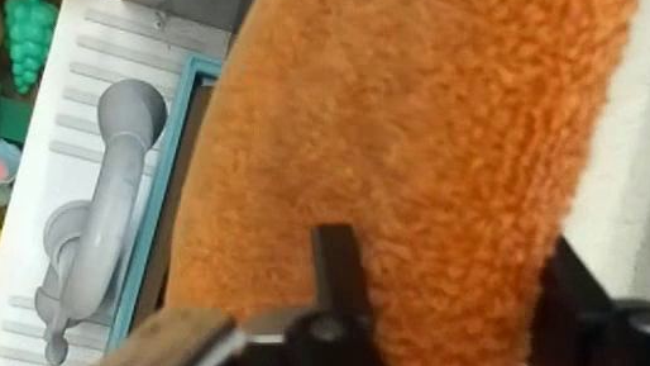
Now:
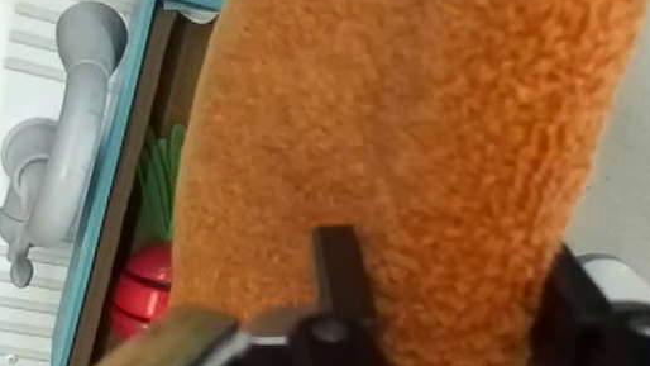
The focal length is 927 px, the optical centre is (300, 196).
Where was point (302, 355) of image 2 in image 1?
on the gripper
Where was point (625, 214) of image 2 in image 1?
out of view
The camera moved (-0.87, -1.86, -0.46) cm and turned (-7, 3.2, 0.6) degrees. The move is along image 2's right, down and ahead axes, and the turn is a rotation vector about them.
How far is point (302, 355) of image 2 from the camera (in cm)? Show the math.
Same point in image 1: it moves with the camera, so can't triangulate
Depth by eye ≈ 12.1 cm
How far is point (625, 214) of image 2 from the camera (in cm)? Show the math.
Same point in image 1: out of view, so can't triangulate
Depth by eye ≈ 136.3 cm
